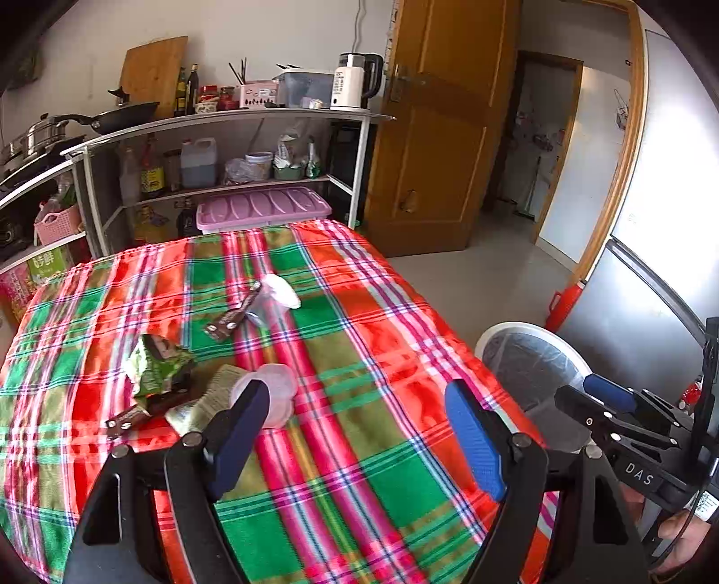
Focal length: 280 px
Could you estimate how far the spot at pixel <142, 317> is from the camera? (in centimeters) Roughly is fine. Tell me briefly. Looks like 24 centimeters.
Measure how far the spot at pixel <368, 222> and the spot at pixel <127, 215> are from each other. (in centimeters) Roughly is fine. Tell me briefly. roughly 116 centimeters
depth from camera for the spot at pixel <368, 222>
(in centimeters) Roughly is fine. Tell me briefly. It's about 126 centimeters away.
